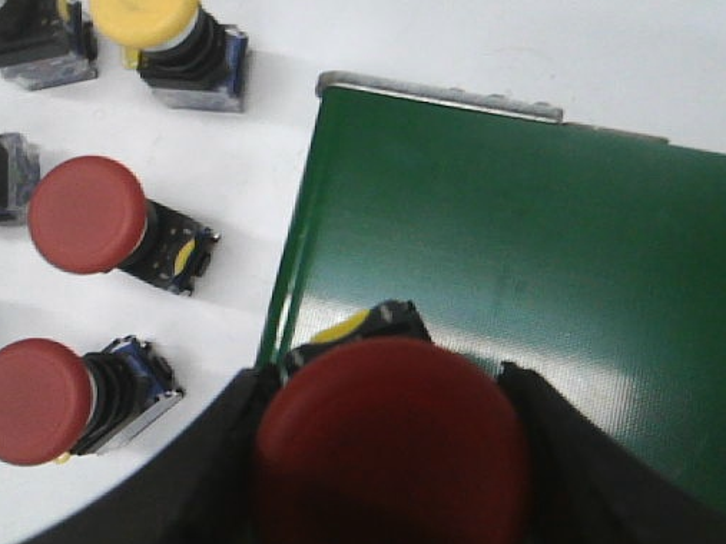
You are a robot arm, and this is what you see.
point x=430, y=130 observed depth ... 8.8 in
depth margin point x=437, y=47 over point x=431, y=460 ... 8.0 in
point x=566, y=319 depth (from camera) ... 8.3 in
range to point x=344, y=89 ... 9.0 in
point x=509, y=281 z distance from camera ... 8.5 in
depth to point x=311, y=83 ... 12.0 in
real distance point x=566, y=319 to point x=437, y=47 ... 5.7 in
